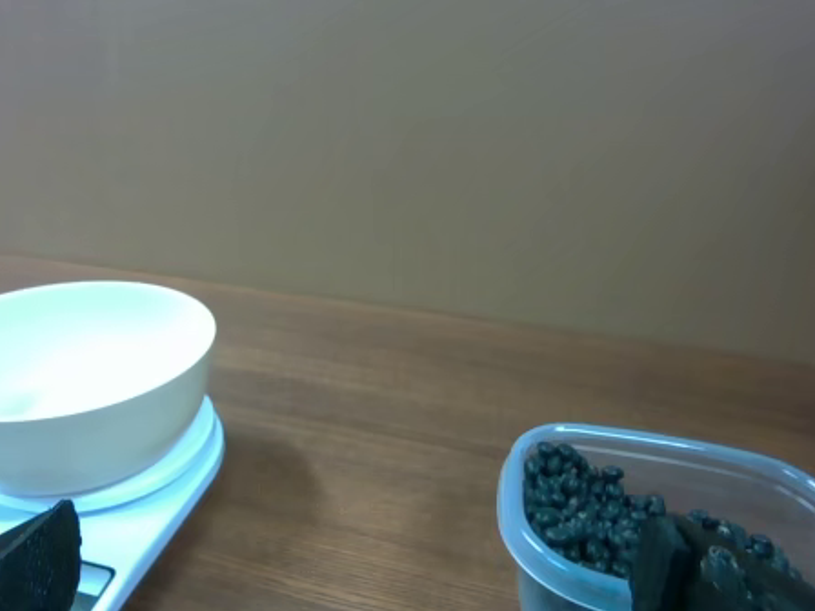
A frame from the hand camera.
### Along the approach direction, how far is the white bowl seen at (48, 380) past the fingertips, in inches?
10.5 in

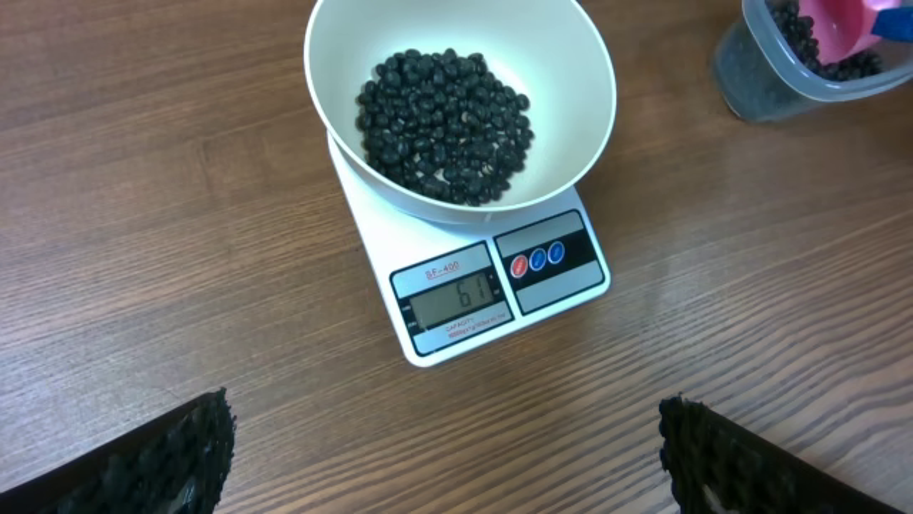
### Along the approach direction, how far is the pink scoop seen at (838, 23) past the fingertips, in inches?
12.9 in

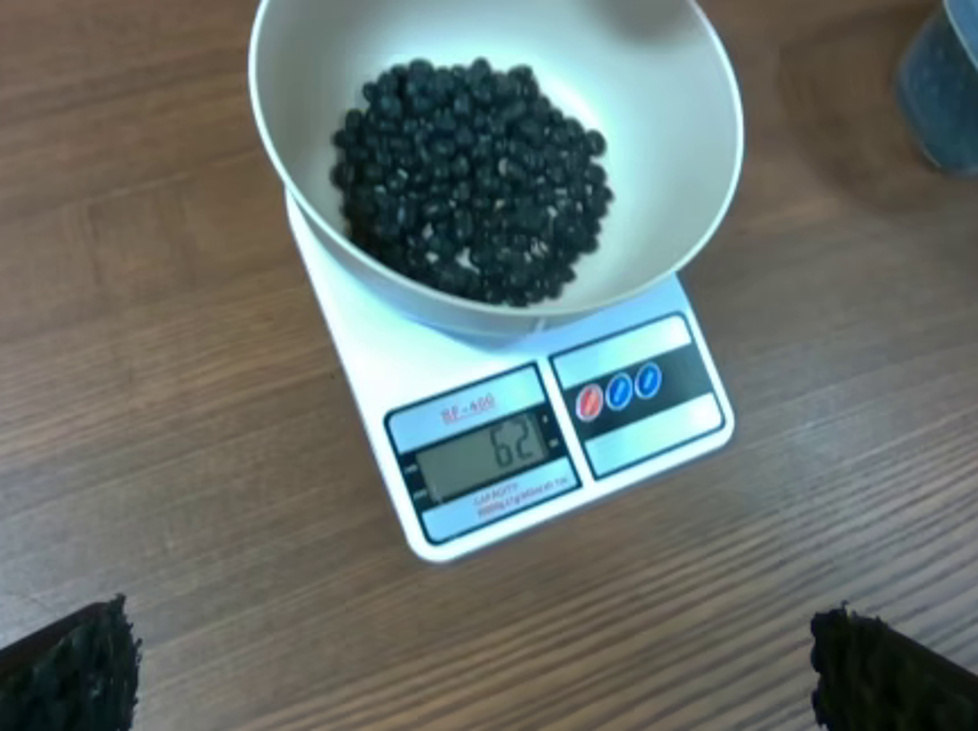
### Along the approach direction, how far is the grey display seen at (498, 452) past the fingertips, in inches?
7.2 in

